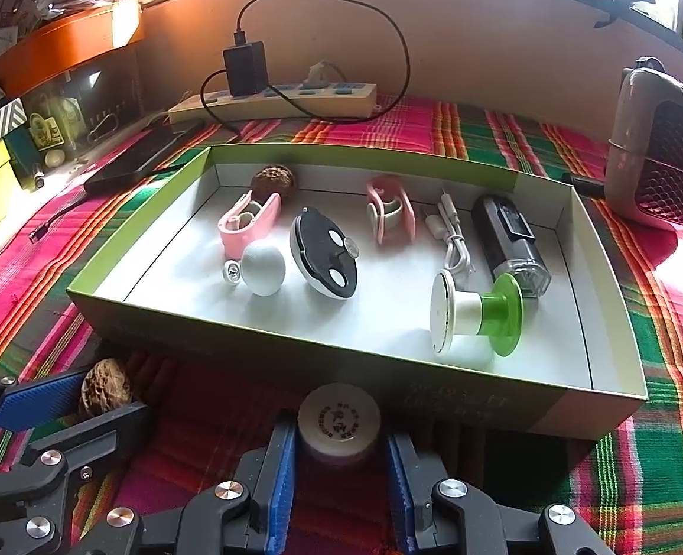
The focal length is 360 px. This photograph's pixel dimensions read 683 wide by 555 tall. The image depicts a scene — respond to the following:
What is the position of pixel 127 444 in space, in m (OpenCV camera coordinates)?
(-0.076, 0.056, 0.102)

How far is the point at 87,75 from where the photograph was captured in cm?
36.4

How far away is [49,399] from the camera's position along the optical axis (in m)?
0.10

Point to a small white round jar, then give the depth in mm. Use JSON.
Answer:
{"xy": [338, 424], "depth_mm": 105}

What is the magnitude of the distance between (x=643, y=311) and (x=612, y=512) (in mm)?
127

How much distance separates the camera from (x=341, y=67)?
443mm

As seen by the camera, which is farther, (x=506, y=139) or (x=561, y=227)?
(x=506, y=139)

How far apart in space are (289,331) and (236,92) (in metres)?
0.36

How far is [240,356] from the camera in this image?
0.12 meters

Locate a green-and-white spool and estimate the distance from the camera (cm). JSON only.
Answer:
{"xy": [477, 314], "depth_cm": 12.7}

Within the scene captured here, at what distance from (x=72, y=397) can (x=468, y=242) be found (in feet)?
0.70

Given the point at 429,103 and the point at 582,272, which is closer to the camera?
the point at 582,272

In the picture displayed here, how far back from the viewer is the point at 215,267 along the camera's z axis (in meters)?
0.19

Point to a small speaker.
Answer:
(663,163)

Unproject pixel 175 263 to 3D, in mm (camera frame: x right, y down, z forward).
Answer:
(-94, -10, 192)

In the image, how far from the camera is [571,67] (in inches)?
13.64

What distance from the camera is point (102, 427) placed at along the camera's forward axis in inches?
3.64

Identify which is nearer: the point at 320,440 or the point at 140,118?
the point at 320,440

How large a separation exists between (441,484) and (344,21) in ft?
1.68

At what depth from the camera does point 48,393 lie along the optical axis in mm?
104
